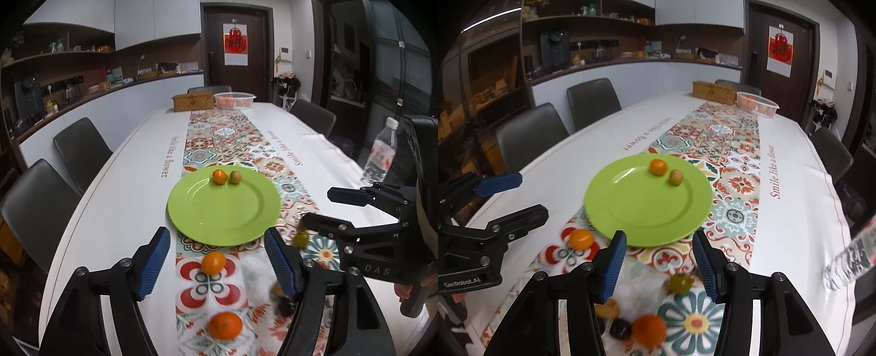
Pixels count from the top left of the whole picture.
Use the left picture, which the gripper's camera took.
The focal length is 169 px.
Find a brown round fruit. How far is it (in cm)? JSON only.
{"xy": [235, 176], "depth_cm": 36.8}
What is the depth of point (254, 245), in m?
0.26
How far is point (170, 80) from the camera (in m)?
1.60
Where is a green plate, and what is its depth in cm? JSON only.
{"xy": [207, 214], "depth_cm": 31.4}
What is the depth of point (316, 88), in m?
1.46
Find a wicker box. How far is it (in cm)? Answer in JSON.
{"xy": [193, 101], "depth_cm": 93.9}
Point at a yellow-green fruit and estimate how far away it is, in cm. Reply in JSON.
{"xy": [301, 240], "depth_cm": 23.9}
